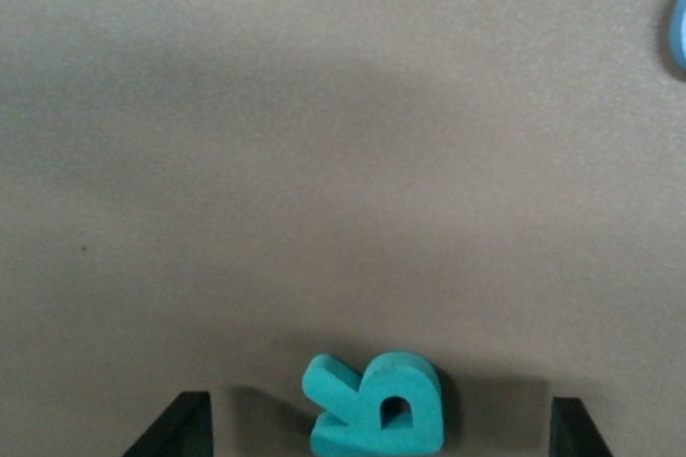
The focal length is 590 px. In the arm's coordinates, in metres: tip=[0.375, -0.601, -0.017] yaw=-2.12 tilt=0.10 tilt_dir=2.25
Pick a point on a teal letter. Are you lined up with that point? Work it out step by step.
Teal letter: pixel (380, 404)
Going straight down, the gripper lands at: (382, 426)
Error right in the picture ≈ 0.003 m
Error up in the picture ≈ 0.017 m
Picture right, in the arm's axes = (cos(yaw), sin(yaw)) = (cos(-2.12), sin(-2.12)) = (-0.522, -0.853)
Picture up, in the arm's axes = (-sin(yaw), cos(yaw)) = (0.853, -0.522)
Move = error right × picture right + error up × picture up = 0.003 × (-0.522, -0.853) + 0.017 × (0.853, -0.522) = (0.013, -0.011) m
Target = tip + move = (0.375, -0.601) + (0.013, -0.011) = (0.388, -0.612) m
Length of the move = √(0.013² + (-0.011)²) = 0.017 m
Lined up (within 0.02 m)? 0.017 < 0.02, so yes
